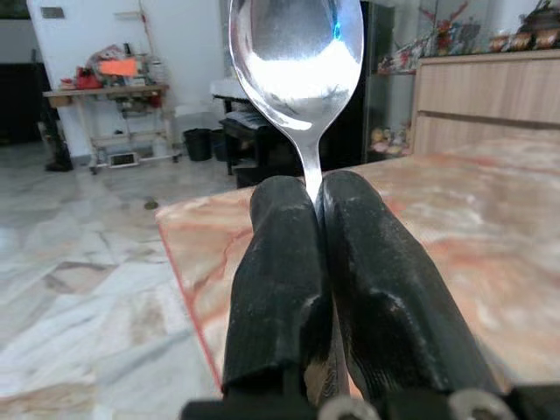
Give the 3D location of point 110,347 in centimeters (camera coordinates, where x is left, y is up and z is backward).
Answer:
(58.1, -49.2, -121.5)

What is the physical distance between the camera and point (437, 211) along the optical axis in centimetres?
40.1

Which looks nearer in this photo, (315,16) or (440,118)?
(315,16)

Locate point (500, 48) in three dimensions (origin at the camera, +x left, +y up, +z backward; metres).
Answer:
(-0.639, 0.451, -1.003)

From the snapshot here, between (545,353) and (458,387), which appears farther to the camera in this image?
(545,353)

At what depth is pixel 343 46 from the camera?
0.354ft

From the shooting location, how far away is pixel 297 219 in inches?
2.85

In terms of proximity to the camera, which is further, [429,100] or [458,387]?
[429,100]

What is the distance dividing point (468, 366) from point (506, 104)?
1.143 m

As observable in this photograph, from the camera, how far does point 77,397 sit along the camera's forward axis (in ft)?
3.399

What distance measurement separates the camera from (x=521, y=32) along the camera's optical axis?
969mm

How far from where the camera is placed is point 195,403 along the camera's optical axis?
63 millimetres

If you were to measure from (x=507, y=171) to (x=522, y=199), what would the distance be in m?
0.129

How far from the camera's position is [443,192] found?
456 millimetres

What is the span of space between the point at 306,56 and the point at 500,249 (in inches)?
11.69

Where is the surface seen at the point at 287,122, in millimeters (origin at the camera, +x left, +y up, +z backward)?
(-3, 25, -104)

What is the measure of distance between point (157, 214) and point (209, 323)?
8.80 inches

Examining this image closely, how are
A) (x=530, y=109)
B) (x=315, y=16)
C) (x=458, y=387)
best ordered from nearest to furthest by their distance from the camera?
1. (x=458, y=387)
2. (x=315, y=16)
3. (x=530, y=109)

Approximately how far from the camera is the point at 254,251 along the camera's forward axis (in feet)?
0.229

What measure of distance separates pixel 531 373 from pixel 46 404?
1.256m

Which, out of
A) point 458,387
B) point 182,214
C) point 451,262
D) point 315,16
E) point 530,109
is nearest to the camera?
point 458,387

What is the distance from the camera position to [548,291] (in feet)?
0.848

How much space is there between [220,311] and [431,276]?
8.12 inches
